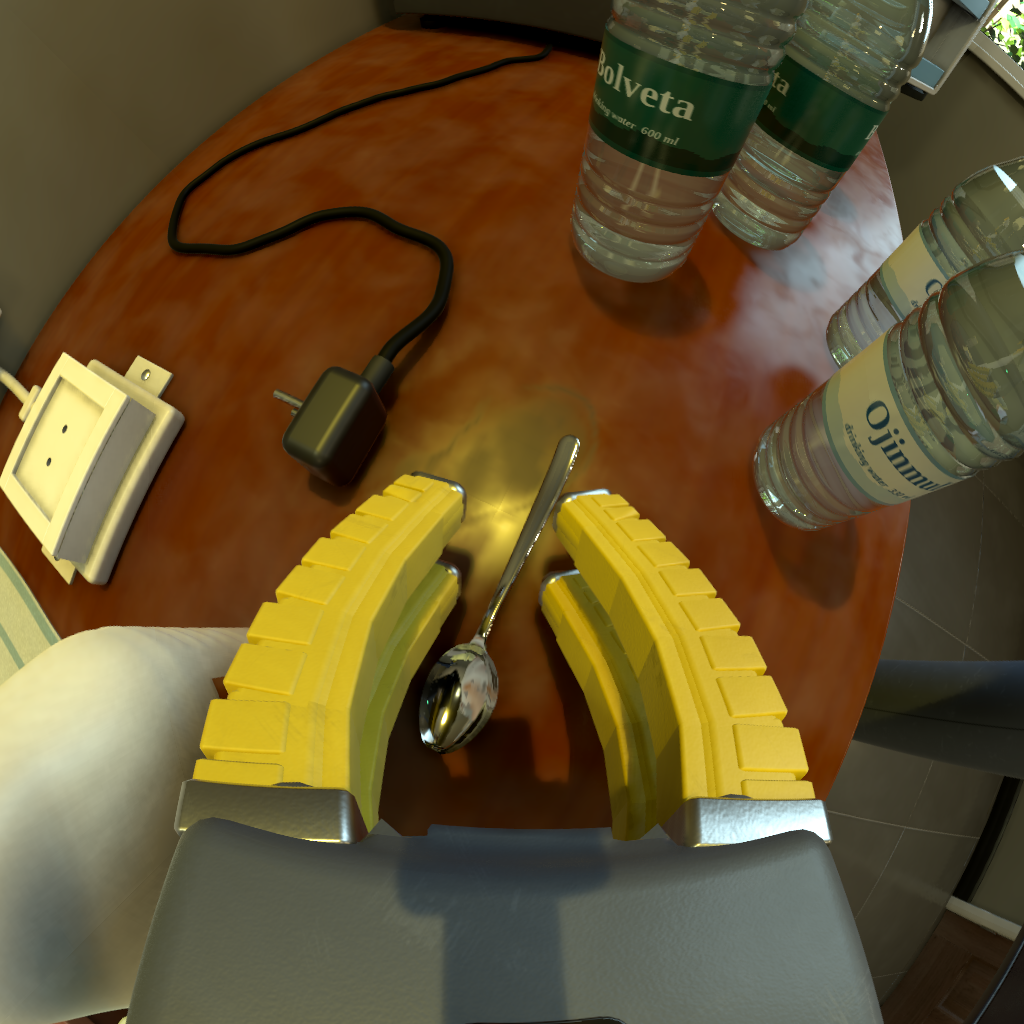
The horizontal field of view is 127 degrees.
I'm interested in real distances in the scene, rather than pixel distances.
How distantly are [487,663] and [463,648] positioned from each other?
11 mm

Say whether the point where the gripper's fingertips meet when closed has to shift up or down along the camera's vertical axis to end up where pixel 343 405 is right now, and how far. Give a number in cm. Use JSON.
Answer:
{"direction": "up", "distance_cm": 5.1}

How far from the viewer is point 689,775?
59mm

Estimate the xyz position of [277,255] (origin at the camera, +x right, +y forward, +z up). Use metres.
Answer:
(-0.137, 0.218, 0.150)

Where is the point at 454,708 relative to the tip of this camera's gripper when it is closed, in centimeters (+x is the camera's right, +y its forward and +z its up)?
(-2.0, 2.3, -6.4)

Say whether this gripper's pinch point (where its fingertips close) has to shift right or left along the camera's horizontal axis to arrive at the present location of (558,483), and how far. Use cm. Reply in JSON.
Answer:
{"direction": "right", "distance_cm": 2.1}

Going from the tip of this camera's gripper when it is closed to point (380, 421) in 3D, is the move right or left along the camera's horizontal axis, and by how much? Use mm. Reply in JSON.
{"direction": "left", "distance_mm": 53}

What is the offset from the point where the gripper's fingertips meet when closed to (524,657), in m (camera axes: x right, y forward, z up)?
(0.007, 0.030, -0.045)

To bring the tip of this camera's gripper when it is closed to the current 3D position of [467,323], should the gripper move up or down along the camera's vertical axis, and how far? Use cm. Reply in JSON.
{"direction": "up", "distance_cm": 10.3}

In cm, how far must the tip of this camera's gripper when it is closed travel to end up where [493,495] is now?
4.8

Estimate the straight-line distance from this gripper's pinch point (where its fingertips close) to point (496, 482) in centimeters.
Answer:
5.1

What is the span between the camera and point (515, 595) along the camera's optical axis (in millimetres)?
182

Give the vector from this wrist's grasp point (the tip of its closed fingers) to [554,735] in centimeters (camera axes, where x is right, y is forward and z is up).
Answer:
(1.9, 2.4, -7.7)

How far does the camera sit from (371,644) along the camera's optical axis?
0.270 feet

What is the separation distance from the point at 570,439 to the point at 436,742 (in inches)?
5.30

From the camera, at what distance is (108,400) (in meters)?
0.153

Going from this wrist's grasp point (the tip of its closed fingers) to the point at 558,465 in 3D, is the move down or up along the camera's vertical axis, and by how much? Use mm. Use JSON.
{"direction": "up", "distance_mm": 32}

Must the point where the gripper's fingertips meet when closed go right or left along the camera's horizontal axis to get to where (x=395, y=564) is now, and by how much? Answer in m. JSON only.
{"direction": "left", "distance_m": 0.023}

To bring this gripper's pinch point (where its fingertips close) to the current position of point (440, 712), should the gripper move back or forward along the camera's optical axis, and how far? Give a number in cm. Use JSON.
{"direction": "forward", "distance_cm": 2.2}

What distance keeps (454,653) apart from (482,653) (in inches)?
0.44
